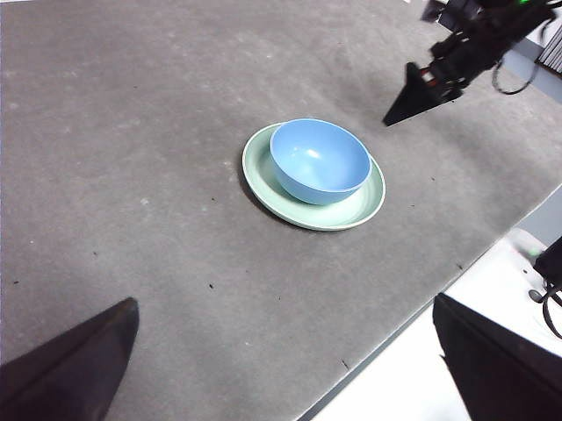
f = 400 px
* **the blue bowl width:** 133 millimetres
